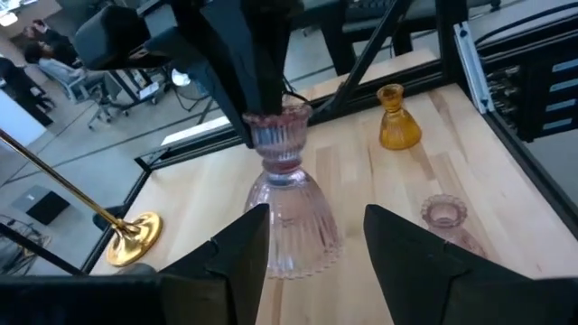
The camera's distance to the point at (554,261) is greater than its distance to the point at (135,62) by 81 mm.
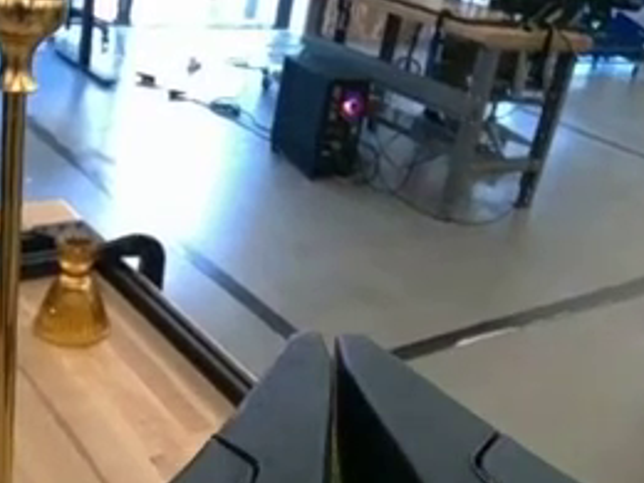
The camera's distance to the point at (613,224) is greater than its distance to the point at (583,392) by 1450 mm.
